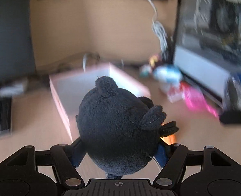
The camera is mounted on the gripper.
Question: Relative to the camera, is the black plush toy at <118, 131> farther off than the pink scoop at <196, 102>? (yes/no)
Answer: No.

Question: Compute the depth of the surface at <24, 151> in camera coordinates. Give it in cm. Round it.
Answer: The depth is 8 cm.

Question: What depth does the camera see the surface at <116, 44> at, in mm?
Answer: I'd estimate 567 mm.

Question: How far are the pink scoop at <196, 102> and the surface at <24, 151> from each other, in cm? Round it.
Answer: About 45 cm apart.

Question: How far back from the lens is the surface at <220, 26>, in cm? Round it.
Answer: 37 cm, roughly.

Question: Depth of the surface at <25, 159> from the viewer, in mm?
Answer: It's about 76 mm away.

